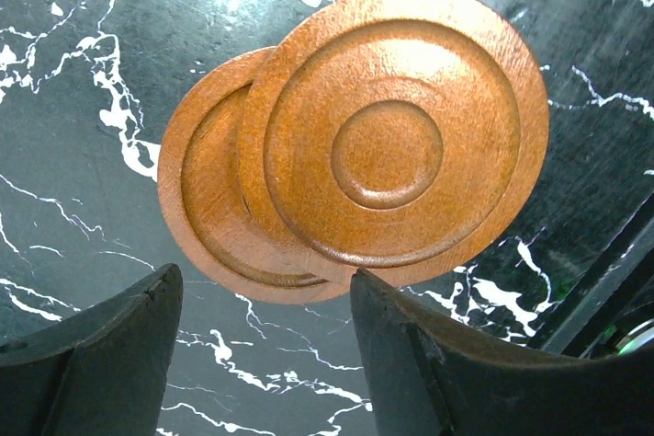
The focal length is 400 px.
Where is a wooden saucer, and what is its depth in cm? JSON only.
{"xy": [393, 140], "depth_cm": 14.8}
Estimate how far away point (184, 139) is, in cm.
15.4
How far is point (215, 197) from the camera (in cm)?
16.6
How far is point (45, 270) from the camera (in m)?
0.194
